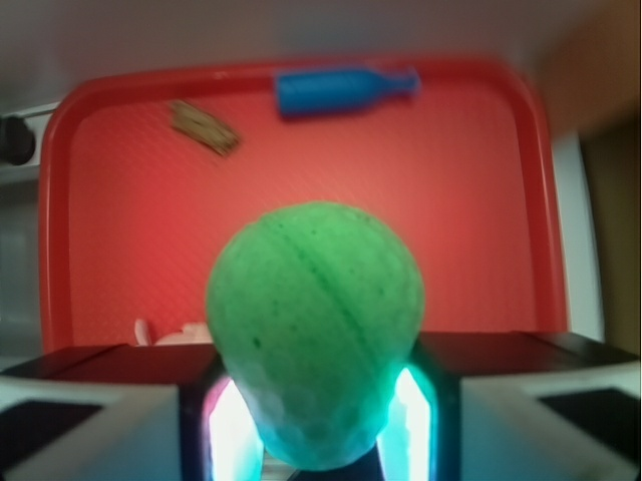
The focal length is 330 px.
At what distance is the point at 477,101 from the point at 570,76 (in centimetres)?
7.0

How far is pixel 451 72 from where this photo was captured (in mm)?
266

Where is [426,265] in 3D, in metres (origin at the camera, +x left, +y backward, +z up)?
(-0.098, -0.266, -0.016)

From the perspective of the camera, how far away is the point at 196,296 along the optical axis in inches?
10.48

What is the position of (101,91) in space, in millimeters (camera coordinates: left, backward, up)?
(170, -264, 129)

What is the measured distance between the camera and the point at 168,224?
27.0 centimetres

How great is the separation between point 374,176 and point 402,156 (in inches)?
1.14

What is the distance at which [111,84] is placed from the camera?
0.865 ft

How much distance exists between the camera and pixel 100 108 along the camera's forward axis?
27.5cm

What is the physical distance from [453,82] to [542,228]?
142 mm

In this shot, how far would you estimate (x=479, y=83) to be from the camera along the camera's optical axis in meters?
0.271

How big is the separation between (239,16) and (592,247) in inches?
13.19

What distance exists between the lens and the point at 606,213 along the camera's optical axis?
0.809ft

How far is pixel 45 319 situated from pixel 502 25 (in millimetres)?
428

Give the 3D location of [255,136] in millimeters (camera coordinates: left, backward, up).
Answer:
(41, -273, 90)

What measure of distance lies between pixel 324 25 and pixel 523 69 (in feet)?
0.567

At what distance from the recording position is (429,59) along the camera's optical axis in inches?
10.31

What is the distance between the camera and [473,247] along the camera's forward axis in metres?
0.266
